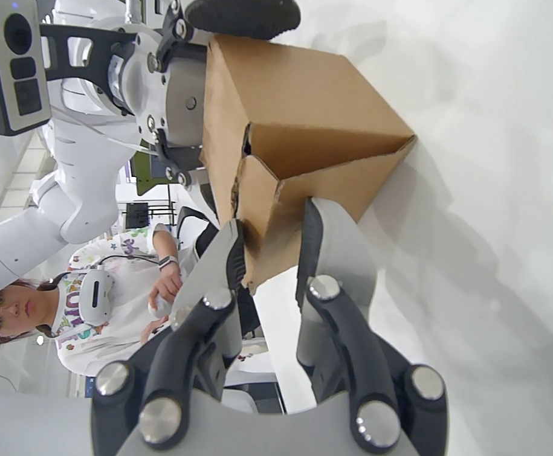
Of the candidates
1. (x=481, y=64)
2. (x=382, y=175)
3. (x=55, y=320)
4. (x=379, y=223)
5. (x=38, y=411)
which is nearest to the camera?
(x=481, y=64)

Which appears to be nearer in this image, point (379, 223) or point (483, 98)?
point (483, 98)

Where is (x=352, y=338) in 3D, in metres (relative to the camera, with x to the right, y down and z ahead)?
(0.019, 0.028, 0.073)

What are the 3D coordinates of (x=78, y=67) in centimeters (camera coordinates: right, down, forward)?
(-13.7, -11.1, 19.1)

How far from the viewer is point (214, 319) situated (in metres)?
0.081

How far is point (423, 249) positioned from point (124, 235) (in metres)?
1.000

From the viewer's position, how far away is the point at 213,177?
16.3cm

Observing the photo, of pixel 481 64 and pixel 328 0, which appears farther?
pixel 328 0

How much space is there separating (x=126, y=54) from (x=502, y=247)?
0.241 metres

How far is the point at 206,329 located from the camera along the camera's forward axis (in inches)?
3.13

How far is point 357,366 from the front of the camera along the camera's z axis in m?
0.067

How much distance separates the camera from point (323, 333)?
0.081 meters

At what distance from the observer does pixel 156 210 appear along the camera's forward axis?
4.989 m

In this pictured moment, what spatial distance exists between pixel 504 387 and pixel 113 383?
12.6 cm

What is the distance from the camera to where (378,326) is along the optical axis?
16.4 cm

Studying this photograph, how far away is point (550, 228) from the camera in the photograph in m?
0.080

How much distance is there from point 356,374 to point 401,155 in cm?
10.0
